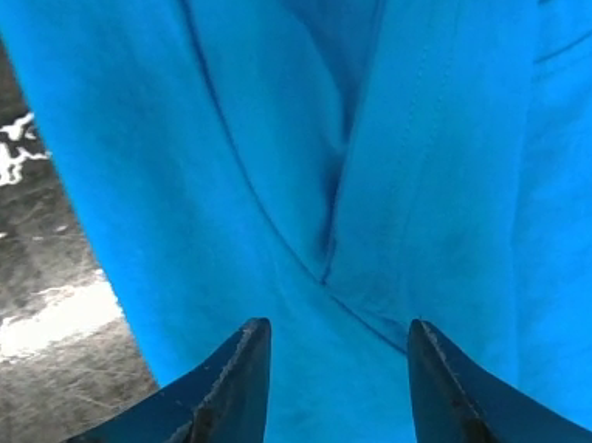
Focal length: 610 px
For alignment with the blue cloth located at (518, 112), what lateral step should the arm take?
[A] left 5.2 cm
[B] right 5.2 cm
B
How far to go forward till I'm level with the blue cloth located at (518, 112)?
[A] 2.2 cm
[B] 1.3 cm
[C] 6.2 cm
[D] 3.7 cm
C
